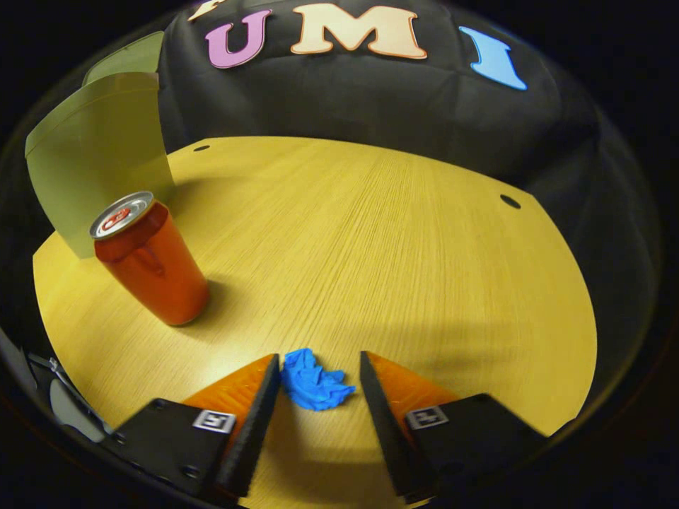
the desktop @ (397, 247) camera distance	24.2cm
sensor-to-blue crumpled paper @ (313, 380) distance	12.1cm
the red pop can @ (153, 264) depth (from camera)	11.0cm
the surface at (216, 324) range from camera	15.7cm
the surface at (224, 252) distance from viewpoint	21.9cm
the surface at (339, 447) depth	9.5cm
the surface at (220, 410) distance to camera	6.5cm
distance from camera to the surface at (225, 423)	5.3cm
